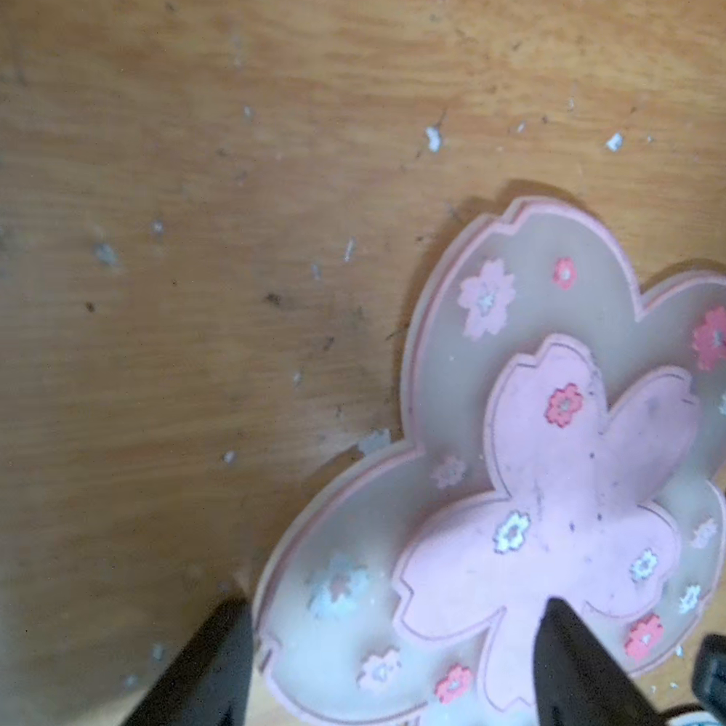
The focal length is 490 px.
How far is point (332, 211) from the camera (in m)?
0.084
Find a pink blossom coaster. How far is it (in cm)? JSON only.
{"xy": [578, 389], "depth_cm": 11.6}
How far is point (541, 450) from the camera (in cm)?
11.6
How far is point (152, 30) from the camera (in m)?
0.068
